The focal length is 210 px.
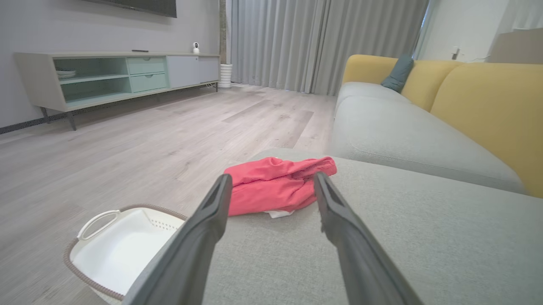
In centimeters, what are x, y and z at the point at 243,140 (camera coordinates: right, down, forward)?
(-20.6, -15.3, 152.5)

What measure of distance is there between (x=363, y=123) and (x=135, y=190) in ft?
3.470

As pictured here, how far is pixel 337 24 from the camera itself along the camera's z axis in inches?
127.81

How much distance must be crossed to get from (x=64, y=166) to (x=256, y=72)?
3.448m

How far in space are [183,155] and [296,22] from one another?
10.671ft

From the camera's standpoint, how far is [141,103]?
218.1 cm

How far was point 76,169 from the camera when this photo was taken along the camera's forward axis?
102.8 cm

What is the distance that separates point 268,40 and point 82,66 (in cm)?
288.6

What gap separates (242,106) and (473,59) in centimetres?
215.3

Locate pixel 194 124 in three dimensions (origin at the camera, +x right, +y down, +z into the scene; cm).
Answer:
(-65.0, -31.3, 175.1)

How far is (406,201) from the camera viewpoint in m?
0.358

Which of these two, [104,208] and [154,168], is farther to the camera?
[154,168]

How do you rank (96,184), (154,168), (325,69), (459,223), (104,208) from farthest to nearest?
(325,69) → (154,168) → (96,184) → (104,208) → (459,223)

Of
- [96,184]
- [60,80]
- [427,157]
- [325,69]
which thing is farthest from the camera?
[325,69]

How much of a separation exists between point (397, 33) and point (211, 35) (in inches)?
112.69

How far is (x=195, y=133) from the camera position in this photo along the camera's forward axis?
62.21 inches

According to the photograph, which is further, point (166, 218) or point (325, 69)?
point (325, 69)

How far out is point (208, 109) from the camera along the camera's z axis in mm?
2195

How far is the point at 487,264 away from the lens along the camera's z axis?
0.817 ft

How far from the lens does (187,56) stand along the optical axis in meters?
2.309

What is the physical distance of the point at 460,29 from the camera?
6.066ft

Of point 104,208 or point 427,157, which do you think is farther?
point 104,208

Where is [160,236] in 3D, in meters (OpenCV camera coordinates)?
(-0.332, 0.224, 0.611)
